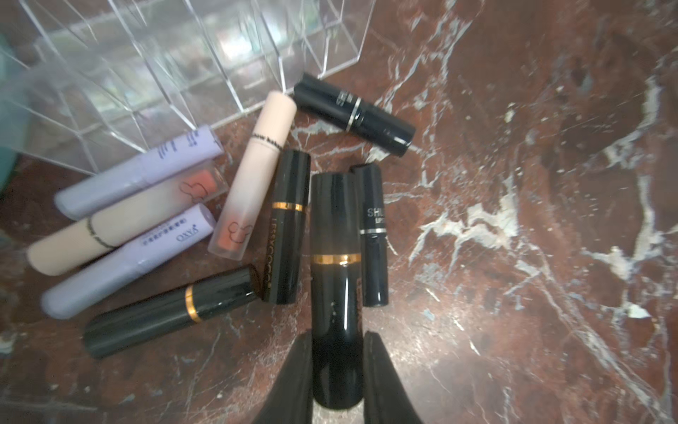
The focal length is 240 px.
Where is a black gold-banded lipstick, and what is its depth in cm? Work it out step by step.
Position in the image: (121, 329)
Edges: (164, 292), (178, 329)
Size in the image = √((178 − 164)² + (329 − 292)²) = 40 px
True size ≈ 1.9 cm
Distance from the camera = focal length × true size / size in the image = 240 × 1.9 / 40 = 11.4 cm
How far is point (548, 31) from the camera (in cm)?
19.0
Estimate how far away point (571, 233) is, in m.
0.171
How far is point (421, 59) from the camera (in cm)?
17.2
